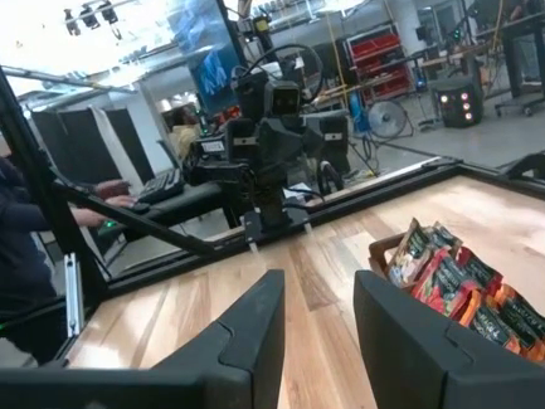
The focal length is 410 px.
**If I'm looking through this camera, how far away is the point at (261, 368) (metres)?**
0.066 m.

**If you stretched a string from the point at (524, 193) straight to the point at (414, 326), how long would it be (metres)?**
0.631 m.

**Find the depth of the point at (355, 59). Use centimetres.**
453.2 cm.

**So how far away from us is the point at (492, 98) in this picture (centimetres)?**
439.8 cm.

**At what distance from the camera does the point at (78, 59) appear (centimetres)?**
429.7 cm.

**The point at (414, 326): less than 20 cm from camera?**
Yes.

